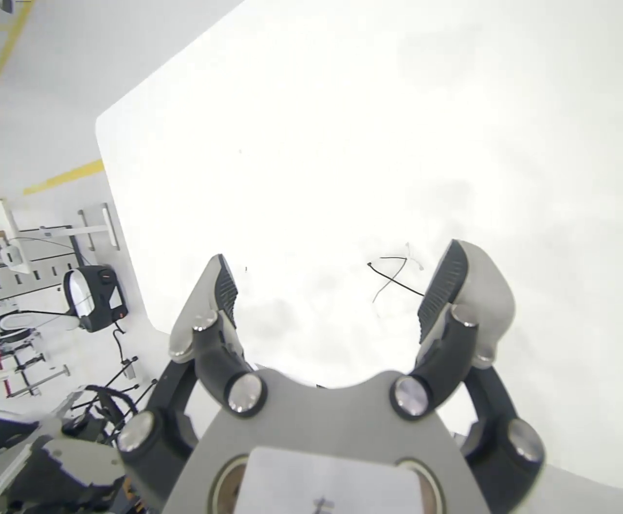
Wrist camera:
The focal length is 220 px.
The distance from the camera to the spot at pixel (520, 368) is 23 cm.
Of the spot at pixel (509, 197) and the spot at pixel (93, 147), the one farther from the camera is the spot at pixel (93, 147).
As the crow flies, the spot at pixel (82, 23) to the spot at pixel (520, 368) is 323 cm.
